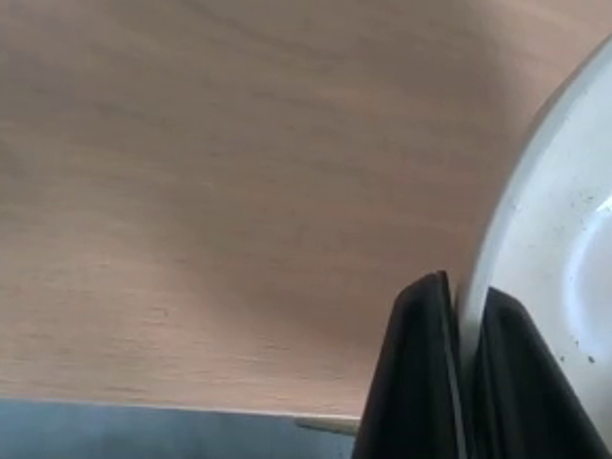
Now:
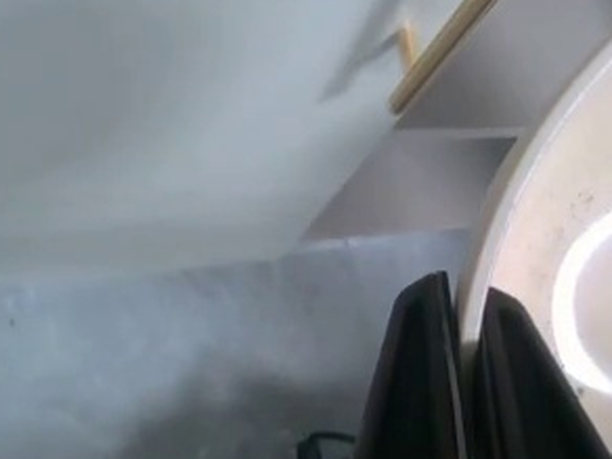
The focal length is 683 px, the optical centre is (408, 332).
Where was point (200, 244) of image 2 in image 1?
hidden
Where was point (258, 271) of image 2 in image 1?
hidden
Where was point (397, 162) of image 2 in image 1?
hidden
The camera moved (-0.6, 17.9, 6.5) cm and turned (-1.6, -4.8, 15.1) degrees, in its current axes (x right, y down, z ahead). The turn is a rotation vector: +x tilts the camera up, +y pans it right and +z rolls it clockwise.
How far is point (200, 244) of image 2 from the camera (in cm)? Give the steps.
Same point in image 1: hidden, so can't triangulate
Depth ≈ 68.4 cm
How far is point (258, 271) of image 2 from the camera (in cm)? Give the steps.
Same point in image 1: hidden, so can't triangulate
Depth ≈ 90.2 cm
